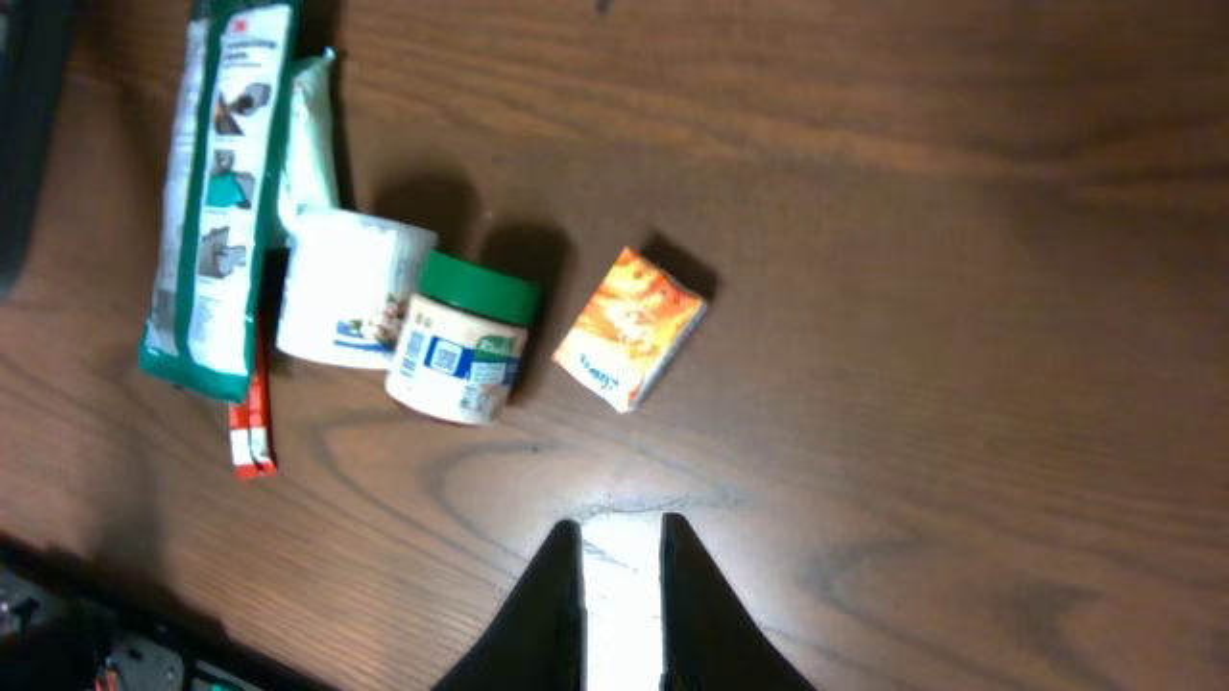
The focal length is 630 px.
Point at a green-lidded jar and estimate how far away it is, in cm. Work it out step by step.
Position in the image: (471, 309)
Edges: (436, 417), (485, 270)
Apparent size = √((485 − 436)² + (417 − 270)²) = 155 px
Physical size ≈ 8.0 cm
Depth = focal length × physical size ÷ apparent size = 630 × 8.0 ÷ 155 = 32.5 cm
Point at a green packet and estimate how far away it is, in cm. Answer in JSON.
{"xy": [233, 106], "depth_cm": 40.7}
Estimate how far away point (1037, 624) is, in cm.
28.9
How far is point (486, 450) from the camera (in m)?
0.38
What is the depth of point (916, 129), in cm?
31.1
